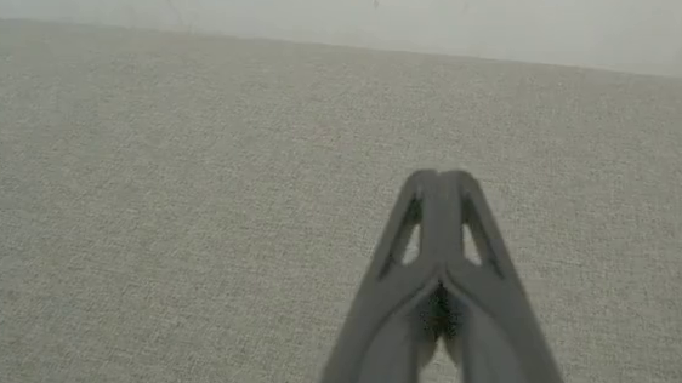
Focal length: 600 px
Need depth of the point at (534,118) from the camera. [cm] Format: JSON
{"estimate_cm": 41}
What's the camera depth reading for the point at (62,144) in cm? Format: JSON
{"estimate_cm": 43}
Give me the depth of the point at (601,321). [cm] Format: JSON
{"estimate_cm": 27}
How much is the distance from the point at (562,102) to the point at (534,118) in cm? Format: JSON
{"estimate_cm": 4}
